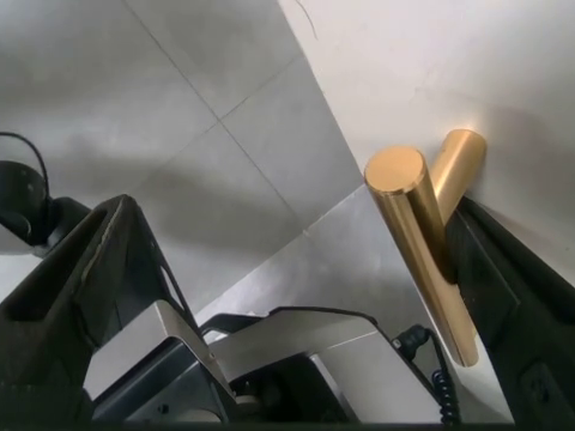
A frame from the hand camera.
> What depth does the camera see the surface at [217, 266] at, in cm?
105 centimetres.
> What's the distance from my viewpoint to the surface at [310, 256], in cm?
112 centimetres.
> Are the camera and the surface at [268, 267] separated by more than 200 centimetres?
No.
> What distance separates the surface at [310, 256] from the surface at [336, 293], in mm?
135 millimetres.
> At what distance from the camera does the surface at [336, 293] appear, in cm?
104 centimetres.
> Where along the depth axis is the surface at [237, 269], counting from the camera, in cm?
110 centimetres.
